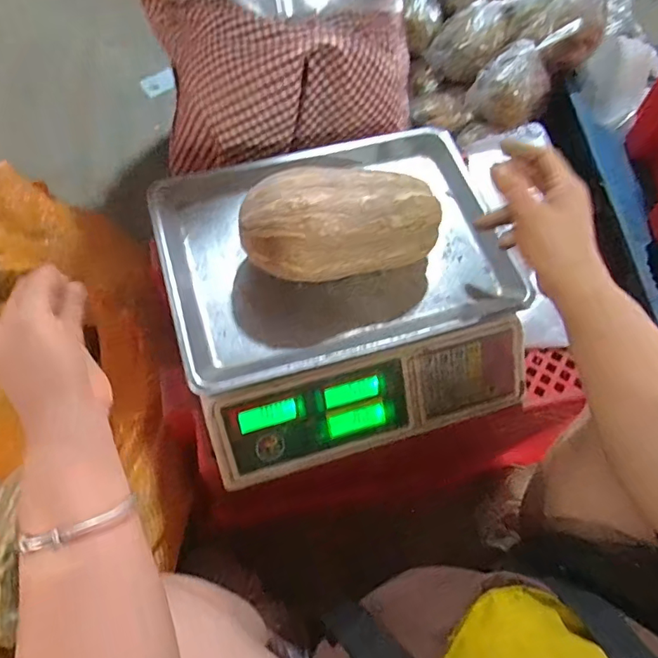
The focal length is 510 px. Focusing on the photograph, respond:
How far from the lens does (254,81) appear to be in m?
0.614

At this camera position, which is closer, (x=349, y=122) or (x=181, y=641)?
(x=181, y=641)

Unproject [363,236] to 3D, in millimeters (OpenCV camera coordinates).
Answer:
(30, -80, 442)

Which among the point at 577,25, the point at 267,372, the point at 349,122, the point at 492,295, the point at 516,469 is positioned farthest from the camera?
the point at 577,25

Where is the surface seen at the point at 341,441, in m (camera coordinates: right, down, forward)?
(0.012, 0.115, 0.518)

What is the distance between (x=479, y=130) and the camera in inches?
43.33

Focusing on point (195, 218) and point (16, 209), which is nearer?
point (195, 218)

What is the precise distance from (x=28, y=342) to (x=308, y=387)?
247 millimetres

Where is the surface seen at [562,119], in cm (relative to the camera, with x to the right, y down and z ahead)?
(50.8, -45.5, 111.7)

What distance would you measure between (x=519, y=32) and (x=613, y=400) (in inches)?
37.65

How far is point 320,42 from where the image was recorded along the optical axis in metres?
0.591

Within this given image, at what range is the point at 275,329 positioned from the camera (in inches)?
19.04

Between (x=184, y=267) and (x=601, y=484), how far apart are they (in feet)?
1.337

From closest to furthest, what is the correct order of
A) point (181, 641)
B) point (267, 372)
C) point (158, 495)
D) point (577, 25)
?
point (181, 641), point (267, 372), point (158, 495), point (577, 25)

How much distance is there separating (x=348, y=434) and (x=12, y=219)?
552 millimetres

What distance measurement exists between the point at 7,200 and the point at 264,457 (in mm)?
523

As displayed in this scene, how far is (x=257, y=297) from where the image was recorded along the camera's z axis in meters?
0.490

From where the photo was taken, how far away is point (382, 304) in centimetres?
50.1

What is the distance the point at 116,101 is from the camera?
1218 millimetres

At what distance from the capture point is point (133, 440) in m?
0.588

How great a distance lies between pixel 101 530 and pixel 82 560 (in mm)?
18

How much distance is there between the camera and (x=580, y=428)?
0.415 m

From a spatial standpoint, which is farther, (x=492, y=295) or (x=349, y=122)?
(x=349, y=122)
